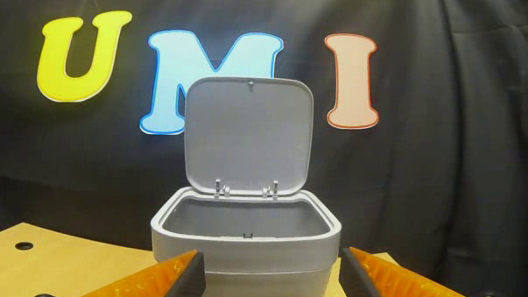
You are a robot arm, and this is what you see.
Question: how wide would u say the lid at column 247, row 133 is
Measure in m.
Answer: The span of the lid at column 247, row 133 from edge to edge is 0.193 m.

Question: What's the range from the camera to the lid at column 247, row 133? Measure in m.
Answer: The estimated depth of the lid at column 247, row 133 from the camera is 0.414 m.

